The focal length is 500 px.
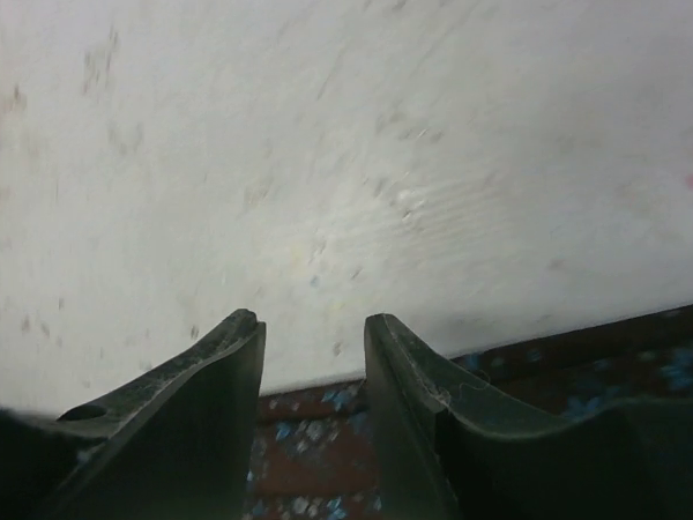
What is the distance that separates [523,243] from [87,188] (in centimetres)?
23.0

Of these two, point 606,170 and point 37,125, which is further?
point 37,125

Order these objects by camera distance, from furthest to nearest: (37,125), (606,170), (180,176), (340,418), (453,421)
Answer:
(37,125), (180,176), (340,418), (606,170), (453,421)

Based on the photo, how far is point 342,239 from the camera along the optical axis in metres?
0.223

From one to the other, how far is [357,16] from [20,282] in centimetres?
24.7

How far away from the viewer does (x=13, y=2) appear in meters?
0.293

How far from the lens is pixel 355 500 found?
0.216 meters

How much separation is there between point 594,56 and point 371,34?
0.089 meters

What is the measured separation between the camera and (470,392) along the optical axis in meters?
0.085

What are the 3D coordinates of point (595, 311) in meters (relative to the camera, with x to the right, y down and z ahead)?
(0.092, 0.019, 0.190)

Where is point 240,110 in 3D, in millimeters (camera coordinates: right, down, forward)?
(-51, -72, 240)

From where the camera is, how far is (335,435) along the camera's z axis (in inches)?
8.42

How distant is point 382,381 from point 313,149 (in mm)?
140

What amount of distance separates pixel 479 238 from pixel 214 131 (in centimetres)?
13.8

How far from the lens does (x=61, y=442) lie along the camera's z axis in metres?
0.041

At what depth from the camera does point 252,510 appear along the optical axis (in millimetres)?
234

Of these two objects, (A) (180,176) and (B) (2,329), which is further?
(B) (2,329)

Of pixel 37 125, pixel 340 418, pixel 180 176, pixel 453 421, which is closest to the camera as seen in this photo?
pixel 453 421

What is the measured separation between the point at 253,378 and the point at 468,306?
0.107 meters

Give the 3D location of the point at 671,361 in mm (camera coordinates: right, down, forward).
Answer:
(110, 34, 174)

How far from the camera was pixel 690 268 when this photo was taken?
180 millimetres

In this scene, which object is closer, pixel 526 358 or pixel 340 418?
pixel 526 358

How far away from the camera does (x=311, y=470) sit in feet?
0.719
